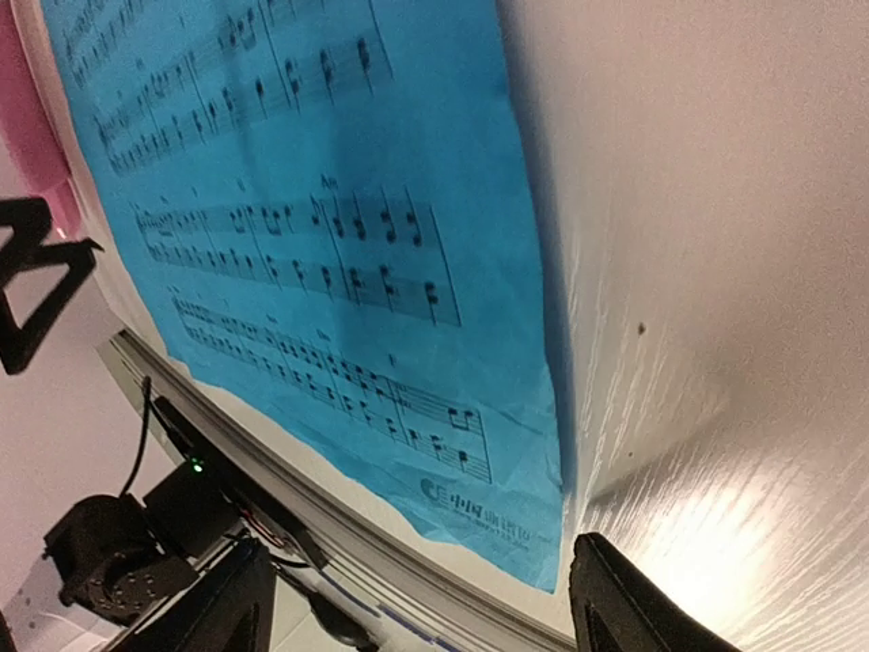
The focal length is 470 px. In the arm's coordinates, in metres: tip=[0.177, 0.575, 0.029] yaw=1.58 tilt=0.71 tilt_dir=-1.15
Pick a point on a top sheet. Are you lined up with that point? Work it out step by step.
Top sheet: at (306, 163)
Where the gripper would land if lowered straight down: (487, 485)
Gap right in the picture ≈ -0.045 m
Gap up in the picture ≈ 0.068 m
Picture right, in the arm's axes = (cos(yaw), sin(yaw)) = (cos(1.58), sin(1.58)) = (-0.009, 1.000)
Picture up, in the arm's axes = (-sin(yaw), cos(yaw)) = (-1.000, -0.009)
Move = gap right × picture right + gap up × picture up = -0.045 × (-0.009, 1.000) + 0.068 × (-1.000, -0.009) = (-0.068, -0.046) m
Target = tip + move = (0.177, 0.575) + (-0.068, -0.046) = (0.109, 0.529) m
Distance to move = √((-0.068)² + (-0.046)²) = 0.082 m
Lined up (within 0.02 m)? 0.082 ≥ 0.02, so no
